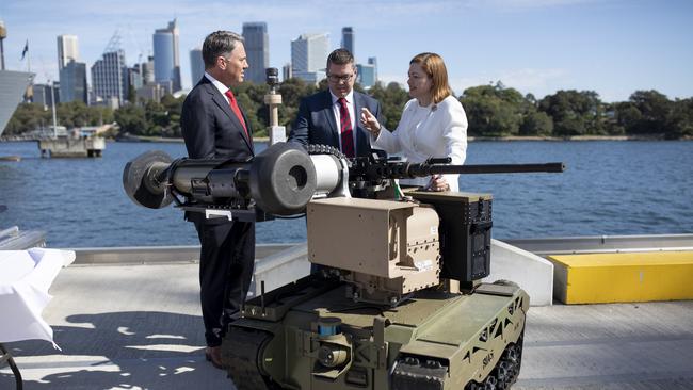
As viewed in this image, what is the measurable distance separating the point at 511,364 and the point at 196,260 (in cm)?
481

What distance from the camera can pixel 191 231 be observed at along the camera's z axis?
26344 millimetres

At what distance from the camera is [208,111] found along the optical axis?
3.92 m

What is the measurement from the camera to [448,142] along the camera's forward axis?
3.81 metres

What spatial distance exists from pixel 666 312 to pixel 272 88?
265 inches

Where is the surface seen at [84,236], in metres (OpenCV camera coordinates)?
(-11.31, 1.77, 27.36)

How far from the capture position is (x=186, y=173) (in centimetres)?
321

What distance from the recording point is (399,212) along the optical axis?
3.02 metres

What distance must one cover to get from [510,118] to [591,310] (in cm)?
6033

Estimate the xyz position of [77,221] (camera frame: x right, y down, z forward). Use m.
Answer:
(-13.50, 1.31, 31.77)

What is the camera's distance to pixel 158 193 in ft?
11.4

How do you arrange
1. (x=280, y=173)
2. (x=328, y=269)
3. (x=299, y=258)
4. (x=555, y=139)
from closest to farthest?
1. (x=280, y=173)
2. (x=328, y=269)
3. (x=299, y=258)
4. (x=555, y=139)

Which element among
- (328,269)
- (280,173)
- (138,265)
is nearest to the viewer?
(280,173)

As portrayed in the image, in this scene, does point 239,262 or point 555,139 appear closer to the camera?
point 239,262

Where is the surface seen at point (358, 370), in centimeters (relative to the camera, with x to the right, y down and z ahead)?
(6, 87, 313)

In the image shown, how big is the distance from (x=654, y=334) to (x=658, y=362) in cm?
65

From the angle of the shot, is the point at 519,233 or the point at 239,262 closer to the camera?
the point at 239,262

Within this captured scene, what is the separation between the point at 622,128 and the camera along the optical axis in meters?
73.4

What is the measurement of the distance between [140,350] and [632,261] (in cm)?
441

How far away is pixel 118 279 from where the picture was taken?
6840 millimetres

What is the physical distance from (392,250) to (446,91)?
136 cm

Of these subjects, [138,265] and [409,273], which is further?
[138,265]

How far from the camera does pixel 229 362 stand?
3.30 meters
